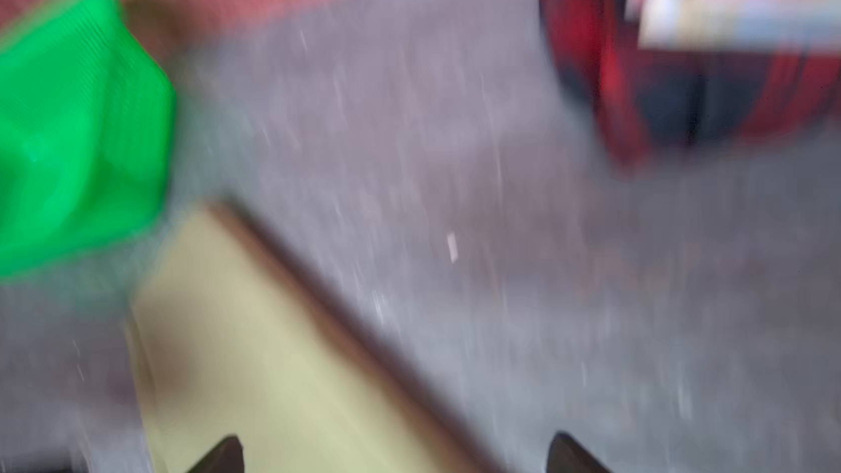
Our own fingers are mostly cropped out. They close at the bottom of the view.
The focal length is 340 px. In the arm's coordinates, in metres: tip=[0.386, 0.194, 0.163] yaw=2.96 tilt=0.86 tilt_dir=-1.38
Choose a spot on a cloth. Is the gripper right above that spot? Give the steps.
Cloth: pixel (668, 100)
Spot straight below the gripper: (472, 412)
Gap right in the picture ≈ 0.125 m
Gap up in the picture ≈ 0.152 m
Picture right, in the arm's axes = (cos(yaw), sin(yaw)) = (cos(2.96), sin(2.96)) = (-0.984, 0.181)
Picture up, in the arm's axes = (-sin(yaw), cos(yaw)) = (-0.181, -0.984)
Move = gap right × picture right + gap up × picture up = 0.125 × (-0.984, 0.181) + 0.152 × (-0.181, -0.984) = (-0.151, -0.127) m
Target = tip + move = (0.386, 0.194) + (-0.151, -0.127) = (0.235, 0.067) m
Length of the move = √((-0.151)² + (-0.127)²) = 0.197 m
Lined up (within 0.02 m)? 0.197 ≥ 0.02, so no
